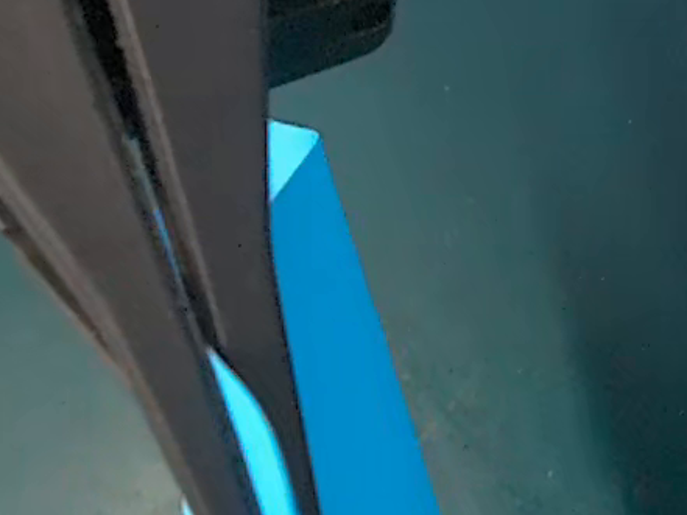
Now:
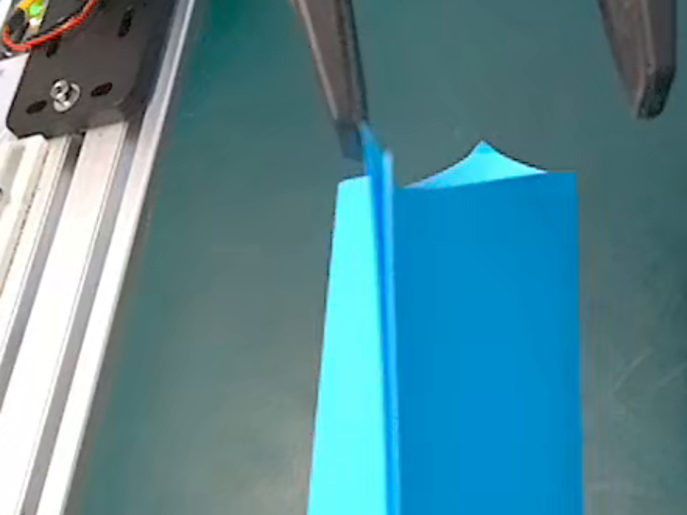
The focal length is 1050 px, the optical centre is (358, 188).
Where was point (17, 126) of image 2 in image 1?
out of view
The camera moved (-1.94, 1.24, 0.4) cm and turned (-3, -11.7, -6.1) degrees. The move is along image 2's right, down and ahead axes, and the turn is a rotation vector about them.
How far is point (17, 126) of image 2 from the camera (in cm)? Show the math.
In image 1: out of view, so can't triangulate
Depth by eye ≈ 47.7 cm
